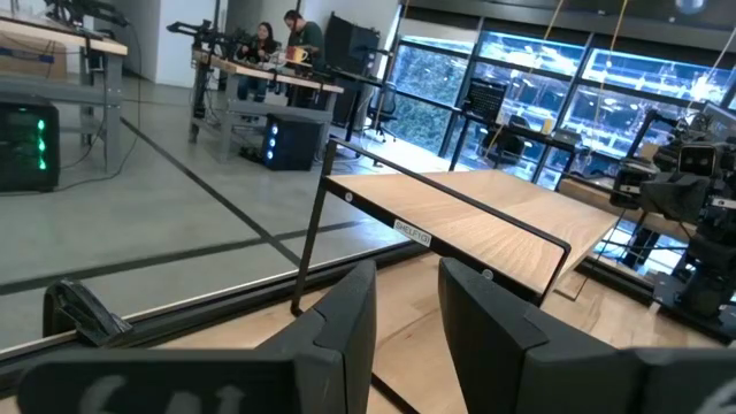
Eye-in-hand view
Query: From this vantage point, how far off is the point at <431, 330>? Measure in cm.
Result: 41.2 centimeters.
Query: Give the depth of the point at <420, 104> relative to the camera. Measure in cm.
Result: 506.6 centimeters.
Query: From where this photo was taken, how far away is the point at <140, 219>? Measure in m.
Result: 2.053 meters.
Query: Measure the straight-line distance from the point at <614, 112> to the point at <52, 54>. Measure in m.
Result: 4.890 meters.
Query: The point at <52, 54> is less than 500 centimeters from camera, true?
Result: Yep.
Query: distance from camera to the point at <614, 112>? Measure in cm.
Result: 399.2 centimeters.
